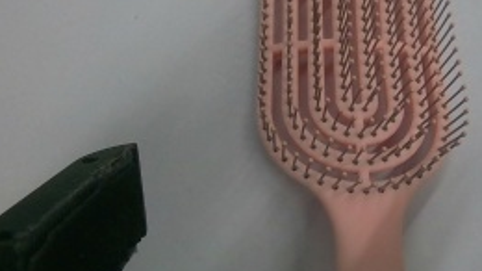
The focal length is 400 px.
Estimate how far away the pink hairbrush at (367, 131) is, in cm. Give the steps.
True size ≈ 8.0 cm
Endpoints: (262, 131), (464, 131)
Apparent size = 464 - 262 = 202 px
Depth = focal length · true size / apparent size = 400 · 8.0 / 202 = 15.8 cm
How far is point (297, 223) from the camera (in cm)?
14.7
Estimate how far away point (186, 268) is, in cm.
14.1
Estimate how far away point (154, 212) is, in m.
0.147
